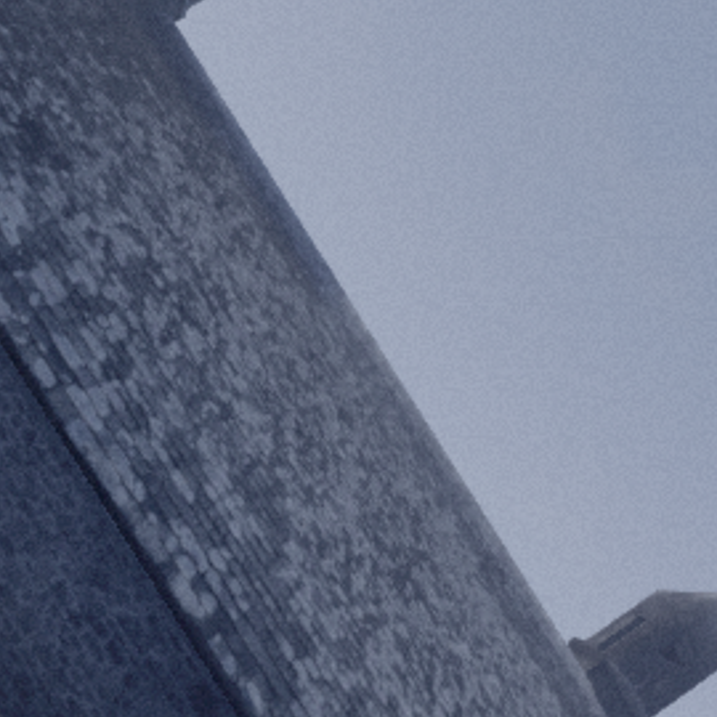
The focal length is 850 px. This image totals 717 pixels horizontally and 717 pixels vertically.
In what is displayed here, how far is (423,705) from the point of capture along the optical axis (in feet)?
49.8

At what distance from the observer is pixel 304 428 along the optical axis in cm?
1580

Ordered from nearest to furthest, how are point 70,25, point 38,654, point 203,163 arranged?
point 38,654 → point 70,25 → point 203,163

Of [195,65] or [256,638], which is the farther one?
[195,65]

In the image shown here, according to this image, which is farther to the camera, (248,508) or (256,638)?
(248,508)

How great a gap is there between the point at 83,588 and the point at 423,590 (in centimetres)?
745

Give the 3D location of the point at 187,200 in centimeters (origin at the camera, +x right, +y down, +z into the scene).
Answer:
(-334, -303, 1591)

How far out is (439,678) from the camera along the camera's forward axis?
16.0 m

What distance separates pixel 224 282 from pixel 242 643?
6613 mm

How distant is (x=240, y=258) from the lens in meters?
16.5

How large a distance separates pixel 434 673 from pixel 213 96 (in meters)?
12.6

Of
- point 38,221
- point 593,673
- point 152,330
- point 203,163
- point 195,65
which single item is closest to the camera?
point 38,221

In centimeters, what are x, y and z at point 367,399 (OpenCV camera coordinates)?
(4, 86, 1836)

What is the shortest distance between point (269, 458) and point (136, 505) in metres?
3.32

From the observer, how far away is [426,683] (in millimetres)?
15526

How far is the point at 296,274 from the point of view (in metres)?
18.1

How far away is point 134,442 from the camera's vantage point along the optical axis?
12190 mm

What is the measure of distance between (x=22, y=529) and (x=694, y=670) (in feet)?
53.8

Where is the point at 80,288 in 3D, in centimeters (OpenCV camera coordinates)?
(-434, -111, 1263)

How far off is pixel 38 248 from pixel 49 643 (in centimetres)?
579

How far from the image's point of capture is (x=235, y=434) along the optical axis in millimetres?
14132

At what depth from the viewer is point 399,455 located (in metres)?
18.4

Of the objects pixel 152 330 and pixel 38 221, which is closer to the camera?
pixel 38 221
